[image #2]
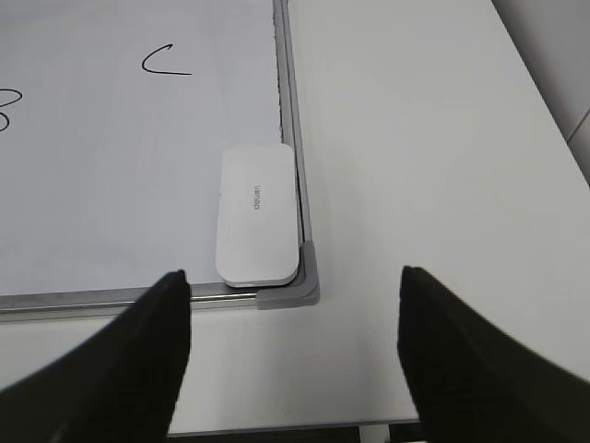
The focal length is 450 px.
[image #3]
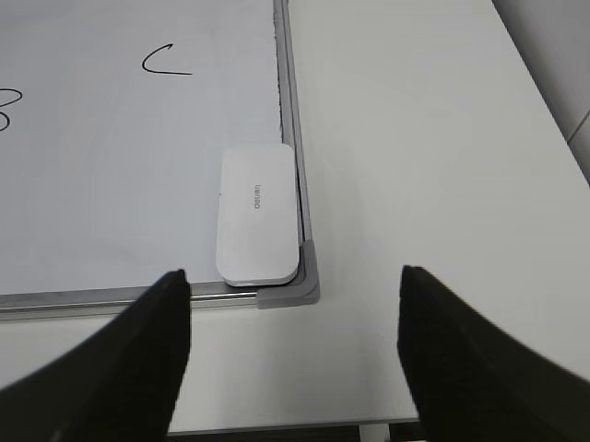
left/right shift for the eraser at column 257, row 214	Left 1.0 inches.
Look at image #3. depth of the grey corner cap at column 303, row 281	12.8 inches.
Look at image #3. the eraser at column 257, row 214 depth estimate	14.0 inches.
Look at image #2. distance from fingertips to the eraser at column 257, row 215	9.3 inches.
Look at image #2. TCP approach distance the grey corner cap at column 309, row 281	6.8 inches.
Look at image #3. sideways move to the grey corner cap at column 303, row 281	Right 0.4 inches.
